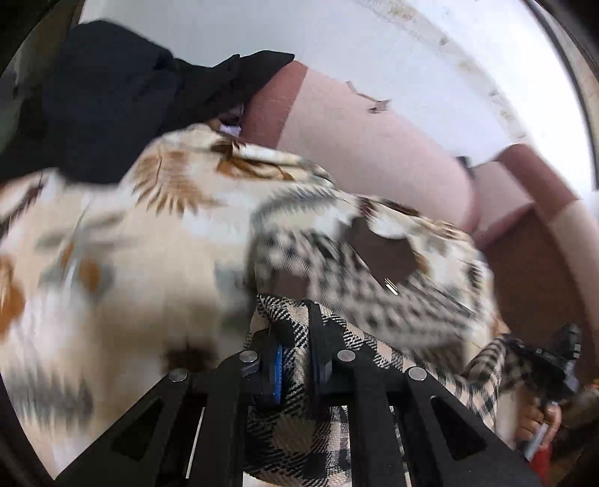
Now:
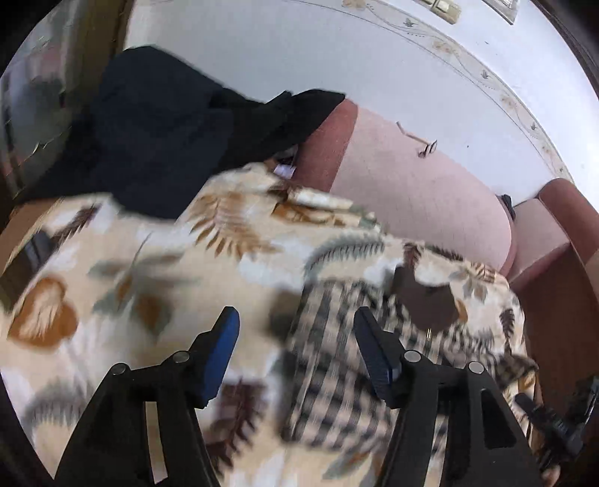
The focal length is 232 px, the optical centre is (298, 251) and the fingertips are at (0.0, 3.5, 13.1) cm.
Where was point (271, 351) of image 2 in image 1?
[219, 306]
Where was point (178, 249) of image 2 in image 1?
[119, 211]
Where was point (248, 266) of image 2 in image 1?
[191, 222]
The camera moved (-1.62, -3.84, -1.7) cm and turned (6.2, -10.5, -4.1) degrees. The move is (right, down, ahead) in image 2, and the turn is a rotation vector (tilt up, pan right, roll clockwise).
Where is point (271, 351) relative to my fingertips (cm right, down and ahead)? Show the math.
Same point in image 1: (219, 306)
Lens distortion: too large to triangulate
Depth by eye ≈ 26.6 cm
Right of the camera ≈ -3.3 cm
Down from the camera ≈ 12.3 cm
Offset = (right, down, depth) - fingertips = (-3.3, 12.3, 26.6) - (0.0, 3.5, 13.1) = (-3.3, 8.8, 13.5) cm
Between the fingers? no
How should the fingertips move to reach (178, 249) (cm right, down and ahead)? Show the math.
Same point in image 1: (119, 211)
Lens distortion: too large to triangulate
Depth by eye ≈ 30.3 cm
Right of the camera ≈ -17.2 cm
Down from the camera ≈ -0.3 cm
Offset = (right, down, depth) - fingertips = (-17.2, -0.3, 30.3) - (0.0, 3.5, 13.1) = (-17.2, -3.8, 17.2) cm
Between the fingers? no
